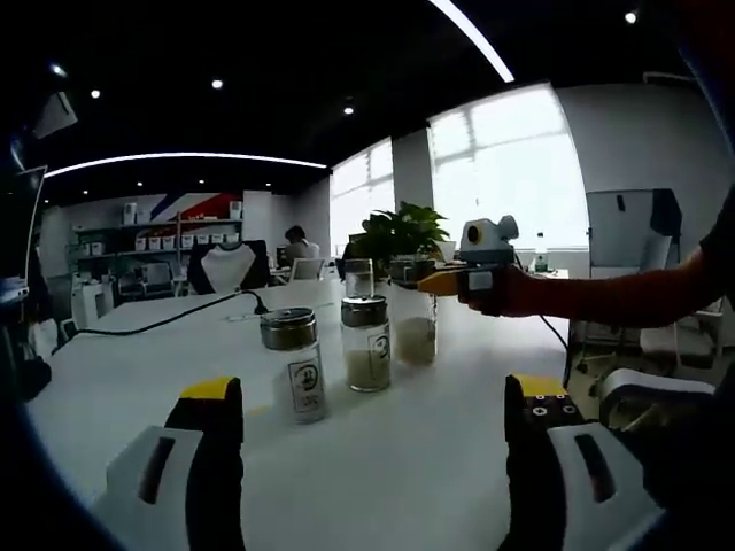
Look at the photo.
(1) Does pixel (439, 138) appear closer to the camera than pixel (201, 201) in this picture? Write 1 for yes and 0 for no.
Solution: 1
(2) Pixel (279, 258) is how far from the camera?
Solution: 10.4 feet.
(3) How far is pixel (185, 233) from me, looking through this camera?
Solution: 11.9 feet.
(4) What's the camera's distance to pixel (182, 196)?
Solution: 11.9 feet.
